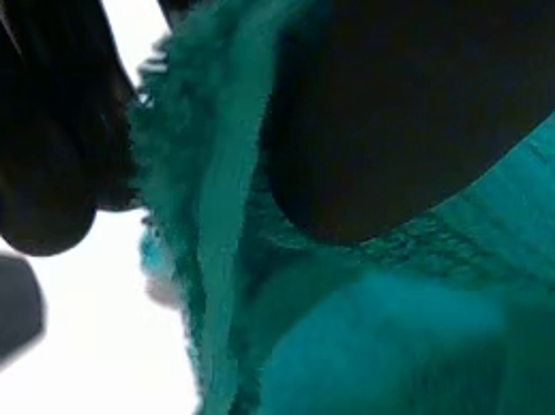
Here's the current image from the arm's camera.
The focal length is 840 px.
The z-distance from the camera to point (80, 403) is 0.290 m.
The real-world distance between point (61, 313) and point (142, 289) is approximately 0.043 m.
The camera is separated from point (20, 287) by 0.351 m.
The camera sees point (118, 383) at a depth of 0.289 m.
